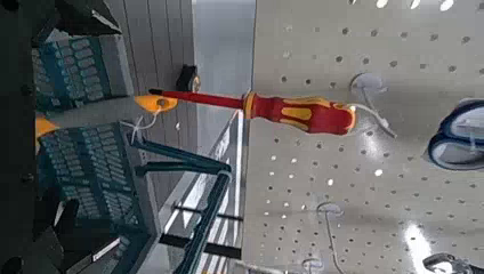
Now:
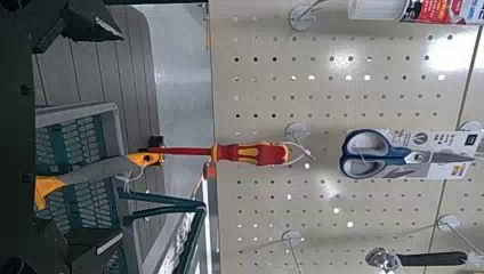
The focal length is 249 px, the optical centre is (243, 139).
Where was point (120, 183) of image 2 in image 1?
[129, 129]
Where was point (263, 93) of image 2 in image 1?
[330, 22]
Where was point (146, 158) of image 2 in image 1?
[160, 102]
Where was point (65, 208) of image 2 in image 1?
[74, 147]
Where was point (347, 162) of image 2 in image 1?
[442, 145]
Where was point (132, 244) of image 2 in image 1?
[147, 194]
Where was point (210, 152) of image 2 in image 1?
[242, 105]
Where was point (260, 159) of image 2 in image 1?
[313, 125]
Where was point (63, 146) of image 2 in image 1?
[60, 76]
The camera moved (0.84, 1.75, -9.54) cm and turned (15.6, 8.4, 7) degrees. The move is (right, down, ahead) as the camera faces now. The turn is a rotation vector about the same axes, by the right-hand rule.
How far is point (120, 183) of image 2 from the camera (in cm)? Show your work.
Same point in image 1: (129, 129)
Lens distortion: small
Corrected for the turn = (129, 129) rotated by (-15.6, -8.4, -7) degrees = (80, 218)
Shift in x = 80 - 120 = -40 px
Pixels from centre = 80 - 243 = -163 px
Depth = (focal length * move right - pixels from centre * move ahead) / shift = (249 * 0.84 - (-163) * (-9.54)) / (-40) = (209.16 - 1555.02) / (-40) = -1345.86 / (-40) = 33.6 cm
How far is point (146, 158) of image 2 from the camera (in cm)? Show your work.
Same point in image 1: (160, 102)
Lens distortion: small
Corrected for the turn = (160, 102) rotated by (-15.6, -8.4, -7) degrees = (117, 183)
Shift in x = 117 - 146 = -29 px
Pixels from centre = 117 - 243 = -126 px
Depth = (focal length * move right - pixels from centre * move ahead) / shift = (249 * 0.84 - (-126) * (-9.54)) / (-29) = (209.16 - 1202.04) / (-29) = -992.88 / (-29) = 34.2 cm
